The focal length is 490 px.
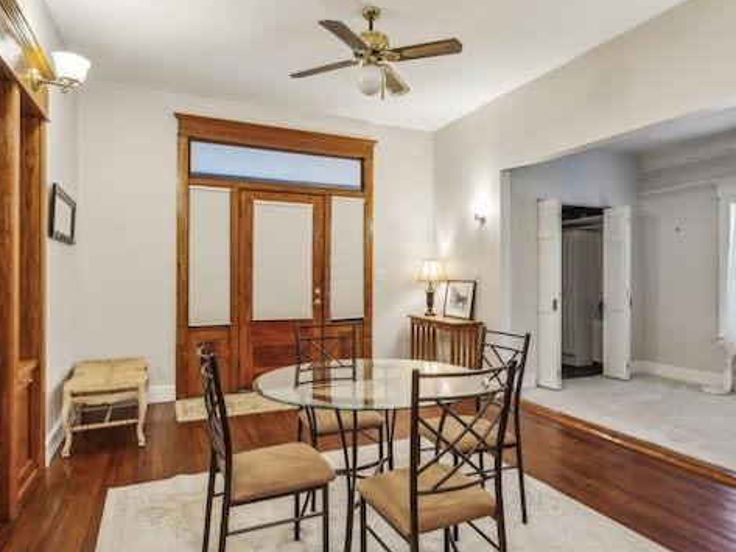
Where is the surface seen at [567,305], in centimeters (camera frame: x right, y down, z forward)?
(272, 40, 657)

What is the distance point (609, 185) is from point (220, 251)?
4.62m

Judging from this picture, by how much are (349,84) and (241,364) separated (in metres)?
2.96

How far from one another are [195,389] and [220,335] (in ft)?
1.87

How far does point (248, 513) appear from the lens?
2.56 m

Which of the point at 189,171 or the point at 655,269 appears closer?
the point at 189,171

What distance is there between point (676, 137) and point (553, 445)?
3916mm

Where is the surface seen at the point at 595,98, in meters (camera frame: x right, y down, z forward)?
(1.78, -1.38, 3.76)

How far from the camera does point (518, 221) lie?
509cm

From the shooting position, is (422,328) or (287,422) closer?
(287,422)

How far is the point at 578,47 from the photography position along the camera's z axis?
3.72 meters

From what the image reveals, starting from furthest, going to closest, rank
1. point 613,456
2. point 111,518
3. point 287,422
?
1. point 287,422
2. point 613,456
3. point 111,518

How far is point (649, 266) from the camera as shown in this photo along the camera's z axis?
6092 mm

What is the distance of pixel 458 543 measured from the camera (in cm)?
225

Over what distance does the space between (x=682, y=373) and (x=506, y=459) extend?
3605 mm

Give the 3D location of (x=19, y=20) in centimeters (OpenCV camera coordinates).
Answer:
(-174, -128, 253)

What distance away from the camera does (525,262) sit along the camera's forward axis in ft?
16.8

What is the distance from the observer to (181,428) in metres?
4.02

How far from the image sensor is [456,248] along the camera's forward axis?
5.60 m

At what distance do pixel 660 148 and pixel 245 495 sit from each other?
240 inches

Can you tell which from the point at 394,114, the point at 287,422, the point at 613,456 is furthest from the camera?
the point at 394,114

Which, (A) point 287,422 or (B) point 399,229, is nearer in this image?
(A) point 287,422

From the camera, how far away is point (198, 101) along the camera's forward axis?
195 inches
